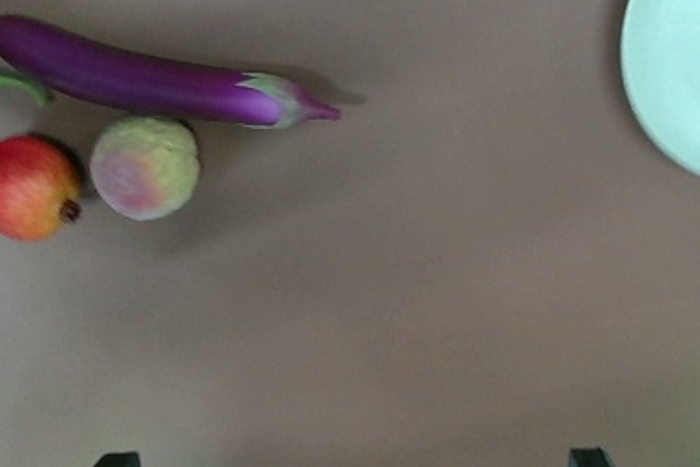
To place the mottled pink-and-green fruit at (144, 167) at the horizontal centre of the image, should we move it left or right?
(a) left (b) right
b
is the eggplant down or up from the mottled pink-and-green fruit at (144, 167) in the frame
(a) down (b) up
b
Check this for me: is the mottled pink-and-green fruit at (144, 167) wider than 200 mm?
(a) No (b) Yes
a
